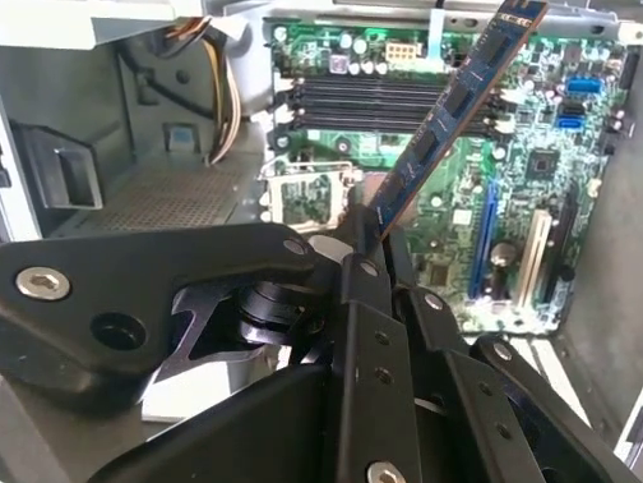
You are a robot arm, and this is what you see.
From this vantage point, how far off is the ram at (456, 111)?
13.8 centimeters
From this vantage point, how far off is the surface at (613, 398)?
33.9 centimeters
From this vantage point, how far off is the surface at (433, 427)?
8.3 centimeters
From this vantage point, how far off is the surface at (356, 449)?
6.4 centimeters
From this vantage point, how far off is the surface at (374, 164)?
37.2 centimeters
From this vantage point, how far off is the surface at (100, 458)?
6.4 centimeters
